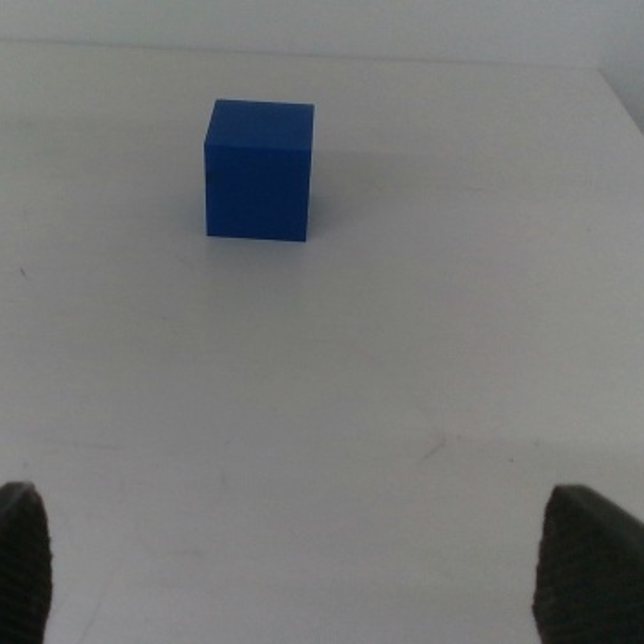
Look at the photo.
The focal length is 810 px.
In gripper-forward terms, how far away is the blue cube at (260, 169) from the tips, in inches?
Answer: ~11.3 in
